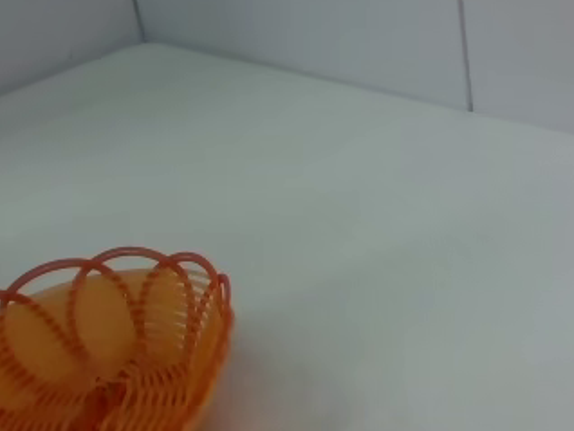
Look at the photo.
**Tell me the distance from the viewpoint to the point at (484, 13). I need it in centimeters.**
61.8 centimeters.

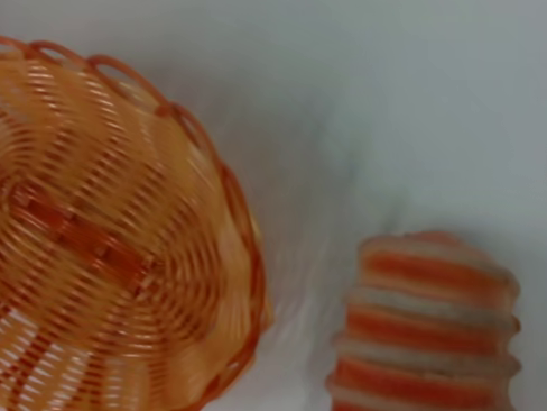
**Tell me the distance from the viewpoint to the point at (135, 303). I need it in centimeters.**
27.0 centimeters.

